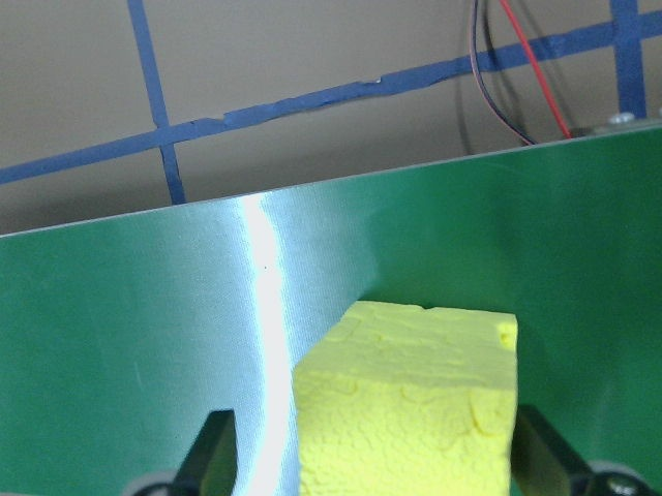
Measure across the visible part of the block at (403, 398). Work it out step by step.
Actual span ≈ 6.0 cm
Endpoints: (294, 398), (516, 398)
Apparent span = 516 − 294 = 222 px
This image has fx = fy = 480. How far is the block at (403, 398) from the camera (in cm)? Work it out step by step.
Distance = focal length × actual span / apparent span = 480 × 6.0 / 222 = 13.0 cm
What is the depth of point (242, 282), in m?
0.202
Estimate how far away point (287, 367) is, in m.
0.203
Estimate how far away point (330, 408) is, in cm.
13.3
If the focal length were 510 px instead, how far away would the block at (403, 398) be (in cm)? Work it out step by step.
Distance = focal length × actual span / apparent span = 510 × 6.0 / 222 = 13.8 cm
